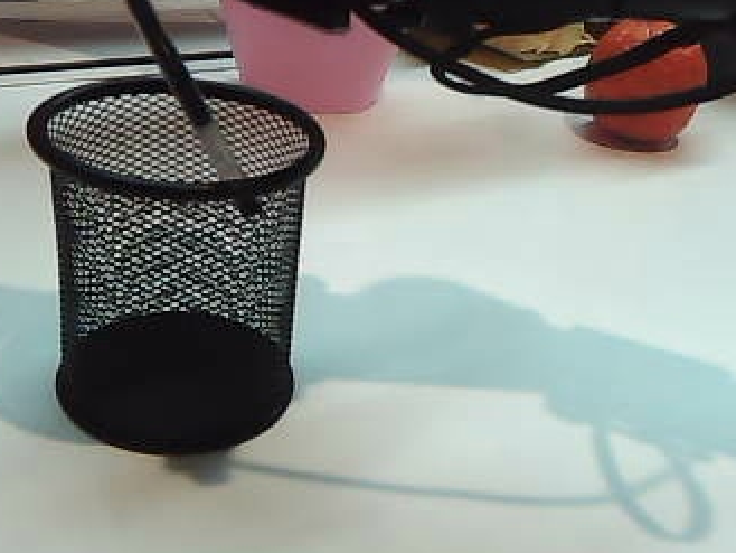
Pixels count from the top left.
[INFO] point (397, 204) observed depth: 52 centimeters
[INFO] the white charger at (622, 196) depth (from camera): not in the image
